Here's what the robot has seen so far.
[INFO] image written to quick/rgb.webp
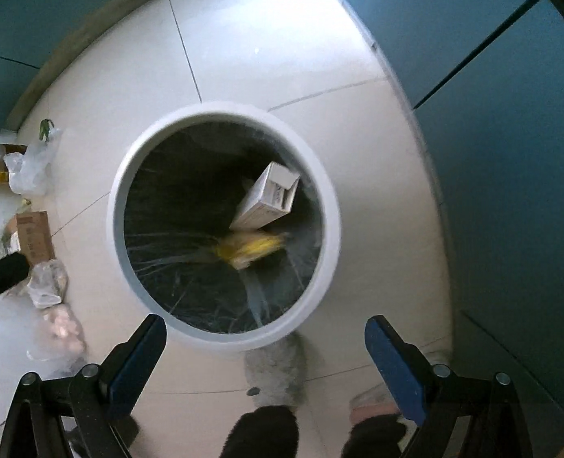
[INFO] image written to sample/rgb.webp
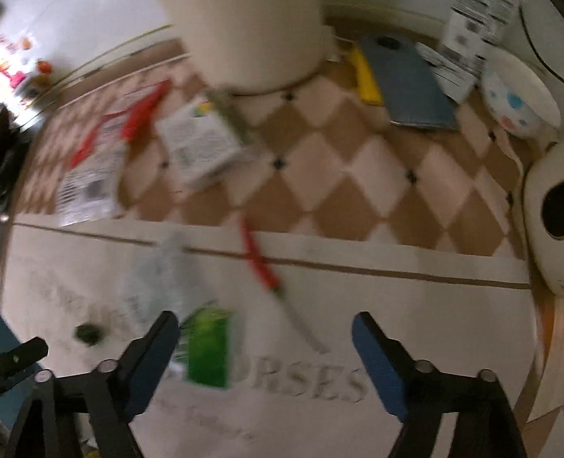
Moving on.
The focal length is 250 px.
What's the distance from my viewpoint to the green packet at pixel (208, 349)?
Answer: 17.7 cm from the camera.
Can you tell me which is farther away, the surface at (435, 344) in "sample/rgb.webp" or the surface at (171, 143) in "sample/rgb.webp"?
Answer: The surface at (171, 143) in "sample/rgb.webp" is farther.
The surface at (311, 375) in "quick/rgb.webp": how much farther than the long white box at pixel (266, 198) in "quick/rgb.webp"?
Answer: I'd say 24.2 cm.
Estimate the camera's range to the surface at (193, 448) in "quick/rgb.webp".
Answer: Somewhere near 57.9 cm.
